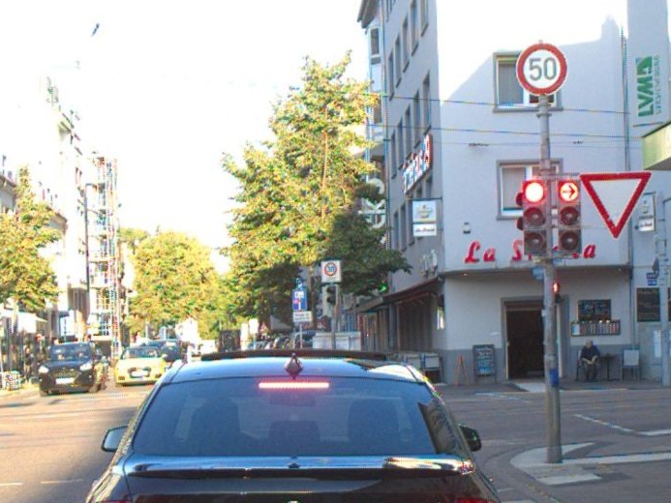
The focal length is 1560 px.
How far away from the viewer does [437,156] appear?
159 ft

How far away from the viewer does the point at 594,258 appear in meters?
47.2

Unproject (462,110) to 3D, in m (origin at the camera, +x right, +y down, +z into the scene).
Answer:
(3.81, -4.02, 47.31)

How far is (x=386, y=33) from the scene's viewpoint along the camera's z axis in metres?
66.7

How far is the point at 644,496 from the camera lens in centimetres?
1362

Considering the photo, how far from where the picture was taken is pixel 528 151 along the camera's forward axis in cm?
4731

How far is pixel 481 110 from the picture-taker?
155 feet

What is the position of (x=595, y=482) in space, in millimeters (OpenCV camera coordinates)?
(2567, 2170, 15306)

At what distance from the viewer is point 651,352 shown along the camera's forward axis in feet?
154

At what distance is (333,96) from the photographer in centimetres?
5027

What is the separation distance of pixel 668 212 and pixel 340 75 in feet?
37.1

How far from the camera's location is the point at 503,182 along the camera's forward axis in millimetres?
47365

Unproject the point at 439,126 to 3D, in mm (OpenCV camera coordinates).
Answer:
(3144, -3625, 47914)
